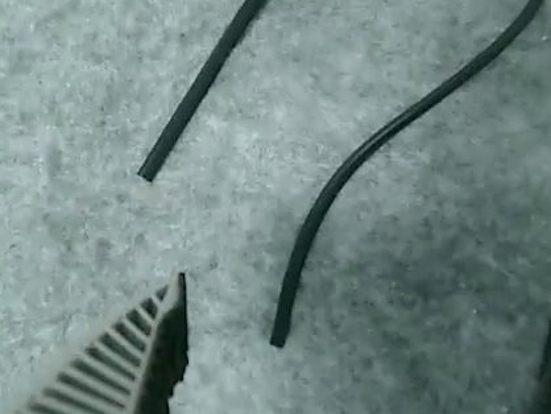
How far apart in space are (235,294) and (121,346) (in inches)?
2.88

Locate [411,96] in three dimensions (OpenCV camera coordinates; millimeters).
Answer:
(40, -32, 174)

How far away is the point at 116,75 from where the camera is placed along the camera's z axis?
19.1cm

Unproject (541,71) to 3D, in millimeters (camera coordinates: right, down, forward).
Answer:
(75, -38, 171)

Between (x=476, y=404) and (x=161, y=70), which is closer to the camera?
(x=476, y=404)

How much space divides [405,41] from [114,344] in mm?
127

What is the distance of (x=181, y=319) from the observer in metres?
0.112

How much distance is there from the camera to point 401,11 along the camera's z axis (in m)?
0.181

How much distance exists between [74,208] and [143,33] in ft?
0.204

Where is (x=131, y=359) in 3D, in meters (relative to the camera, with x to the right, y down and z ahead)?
(-0.023, 0.024, 0.095)

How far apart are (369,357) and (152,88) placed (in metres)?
0.105

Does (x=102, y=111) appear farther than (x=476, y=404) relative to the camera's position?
Yes

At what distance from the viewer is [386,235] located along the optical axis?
0.545 ft

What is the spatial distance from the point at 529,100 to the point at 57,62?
0.148 m

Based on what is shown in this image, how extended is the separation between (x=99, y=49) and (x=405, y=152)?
105 mm

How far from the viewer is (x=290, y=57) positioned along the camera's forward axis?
0.602 feet

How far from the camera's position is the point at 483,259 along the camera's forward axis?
16.1cm

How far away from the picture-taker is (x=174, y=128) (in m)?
0.182

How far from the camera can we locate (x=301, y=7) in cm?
18.7

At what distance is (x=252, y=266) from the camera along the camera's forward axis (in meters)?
0.170
